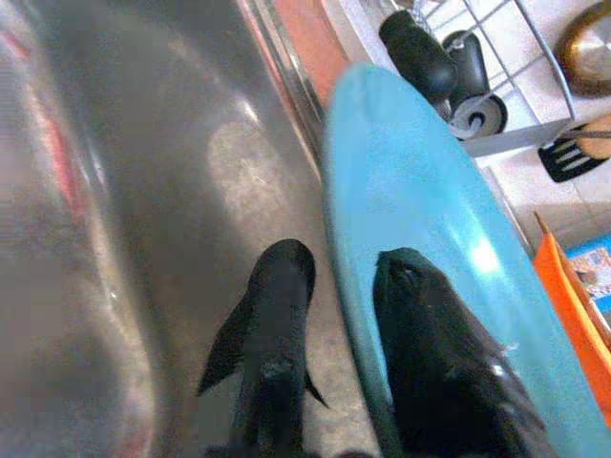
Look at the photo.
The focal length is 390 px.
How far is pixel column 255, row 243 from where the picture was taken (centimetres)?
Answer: ~17.8 centimetres
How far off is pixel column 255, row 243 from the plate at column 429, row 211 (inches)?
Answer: ~3.7 inches
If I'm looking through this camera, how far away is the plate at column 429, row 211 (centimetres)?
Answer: ~20.3 centimetres
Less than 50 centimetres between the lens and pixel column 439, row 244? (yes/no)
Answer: yes
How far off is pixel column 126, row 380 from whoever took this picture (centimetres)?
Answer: ~20.2 centimetres
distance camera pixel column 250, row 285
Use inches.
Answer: ~3.2 inches
